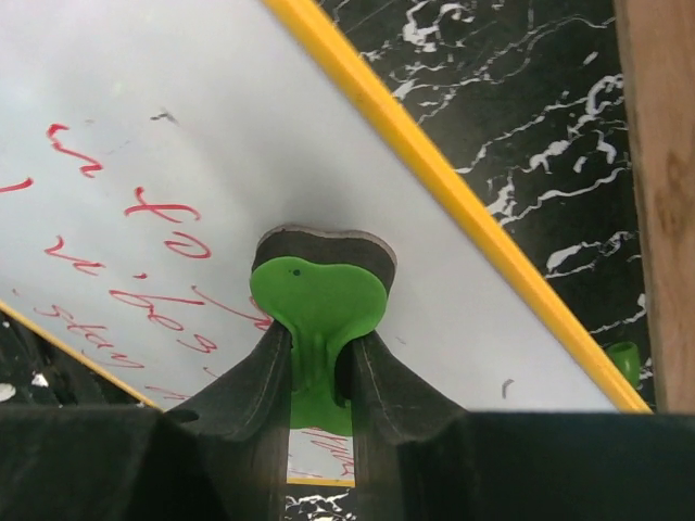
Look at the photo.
The photo places the green eraser at (318,294) at a depth of 11.7 centimetres.
Measured from the camera, the surface at (449,87) is 31.6 centimetres away.
Comparing the surface at (23,199) and the surface at (644,262), the more distant object is the surface at (644,262).
The real-world distance between the green eraser at (318,294) and the surface at (23,199) is approximately 13.7 centimetres.
From the viewpoint of this photo, the surface at (447,100) is 31.7 centimetres away.
